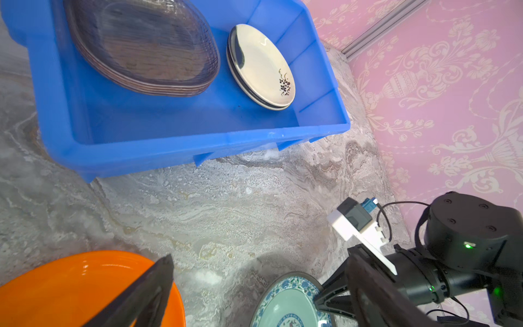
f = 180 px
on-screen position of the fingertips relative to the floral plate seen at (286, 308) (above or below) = above
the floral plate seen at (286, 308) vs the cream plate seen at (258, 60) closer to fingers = floral plate
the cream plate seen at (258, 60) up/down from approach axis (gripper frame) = up: 9.0 cm
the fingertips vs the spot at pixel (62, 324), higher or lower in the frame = higher
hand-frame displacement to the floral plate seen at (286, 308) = right: 3.7 cm, down: 18.3 cm, forward: 7.3 cm
